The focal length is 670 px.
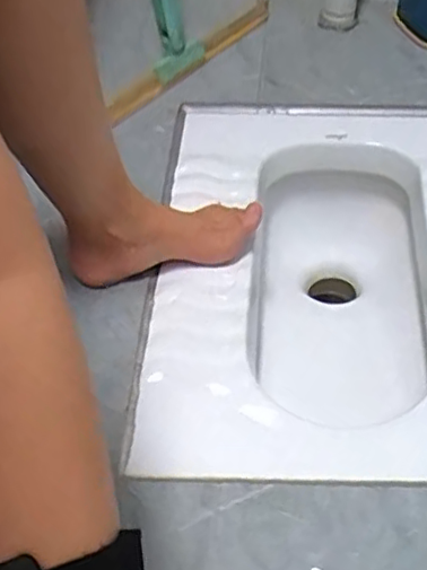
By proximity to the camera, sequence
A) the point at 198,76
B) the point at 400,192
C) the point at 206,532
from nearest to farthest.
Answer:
1. the point at 206,532
2. the point at 400,192
3. the point at 198,76

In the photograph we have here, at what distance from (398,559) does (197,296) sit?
0.348 m

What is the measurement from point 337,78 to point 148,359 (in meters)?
0.545

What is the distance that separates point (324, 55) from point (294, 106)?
0.153 m

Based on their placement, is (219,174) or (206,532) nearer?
(206,532)

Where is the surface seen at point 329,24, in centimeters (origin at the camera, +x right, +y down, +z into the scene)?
(17.8, -39.2, 105.0)

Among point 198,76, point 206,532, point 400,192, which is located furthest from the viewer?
point 198,76

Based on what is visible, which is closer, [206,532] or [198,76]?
[206,532]

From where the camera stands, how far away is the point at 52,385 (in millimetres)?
291

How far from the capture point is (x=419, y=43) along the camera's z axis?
0.988m

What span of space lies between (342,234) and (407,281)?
0.129 metres

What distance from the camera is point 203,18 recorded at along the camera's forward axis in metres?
1.044

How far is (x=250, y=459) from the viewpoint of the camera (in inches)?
24.01

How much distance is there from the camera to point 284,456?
1.999 ft

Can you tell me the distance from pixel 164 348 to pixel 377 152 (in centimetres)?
41.3

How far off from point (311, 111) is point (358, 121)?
67 millimetres

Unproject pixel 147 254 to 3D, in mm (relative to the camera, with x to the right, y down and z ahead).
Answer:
(-68, -30, 728)

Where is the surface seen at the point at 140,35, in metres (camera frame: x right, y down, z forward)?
(-0.103, -0.363, 1.053)

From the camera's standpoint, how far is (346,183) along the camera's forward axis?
3.045ft

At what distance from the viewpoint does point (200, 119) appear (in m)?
0.944

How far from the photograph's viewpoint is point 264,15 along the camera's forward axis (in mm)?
1068

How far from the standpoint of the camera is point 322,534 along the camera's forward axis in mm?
540
